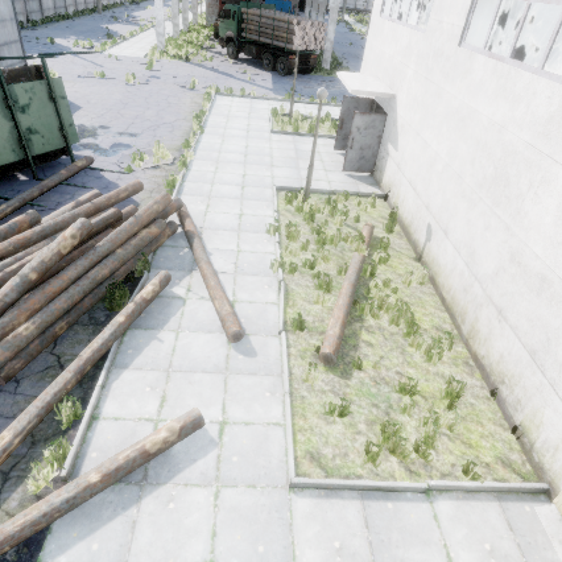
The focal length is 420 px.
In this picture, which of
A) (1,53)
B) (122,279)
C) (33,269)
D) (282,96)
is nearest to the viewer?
(33,269)

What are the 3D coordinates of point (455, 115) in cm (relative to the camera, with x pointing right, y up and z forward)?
(401, 382, 963)

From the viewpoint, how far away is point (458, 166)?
9404mm

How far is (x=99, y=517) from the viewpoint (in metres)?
5.43

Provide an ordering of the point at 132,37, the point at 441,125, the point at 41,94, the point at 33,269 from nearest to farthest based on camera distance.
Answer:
the point at 33,269 → the point at 441,125 → the point at 41,94 → the point at 132,37

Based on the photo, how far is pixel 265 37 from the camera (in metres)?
29.4

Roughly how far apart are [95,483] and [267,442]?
241 cm

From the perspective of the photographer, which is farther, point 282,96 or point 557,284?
point 282,96

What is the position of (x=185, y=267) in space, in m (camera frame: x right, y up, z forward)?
(-2.26, 0.34, 9.93)

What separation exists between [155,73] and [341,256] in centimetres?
2193

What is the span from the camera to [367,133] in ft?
48.8

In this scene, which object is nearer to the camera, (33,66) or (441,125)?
(441,125)

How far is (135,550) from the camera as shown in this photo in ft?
17.0

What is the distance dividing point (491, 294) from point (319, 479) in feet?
15.2

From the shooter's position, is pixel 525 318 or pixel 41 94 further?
pixel 41 94

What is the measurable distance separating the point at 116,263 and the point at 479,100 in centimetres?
826

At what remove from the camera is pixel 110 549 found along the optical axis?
204 inches

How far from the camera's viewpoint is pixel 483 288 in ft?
26.9

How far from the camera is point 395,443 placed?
21.1 ft

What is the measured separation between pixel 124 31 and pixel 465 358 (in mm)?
44617

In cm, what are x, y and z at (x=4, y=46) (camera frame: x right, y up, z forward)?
(-1325, 1124, 1965)

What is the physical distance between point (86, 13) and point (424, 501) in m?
58.6

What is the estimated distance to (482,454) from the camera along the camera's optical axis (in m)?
6.78
